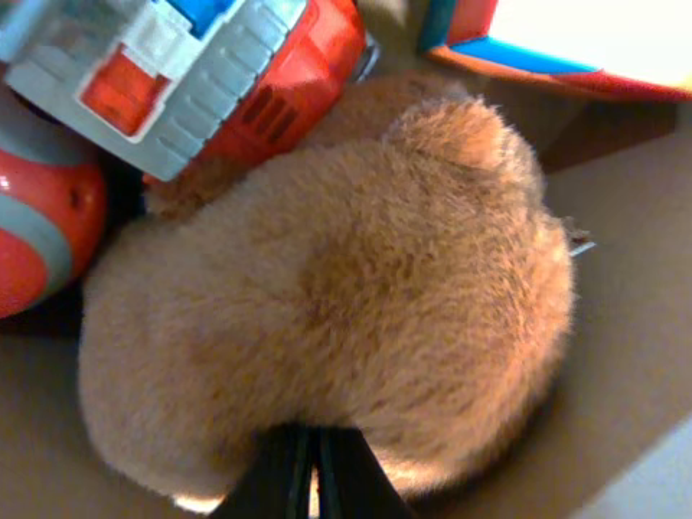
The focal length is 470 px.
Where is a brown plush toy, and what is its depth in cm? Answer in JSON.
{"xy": [339, 294], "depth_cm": 7.7}
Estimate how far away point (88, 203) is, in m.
0.093
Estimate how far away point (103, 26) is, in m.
0.065
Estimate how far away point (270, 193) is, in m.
0.082
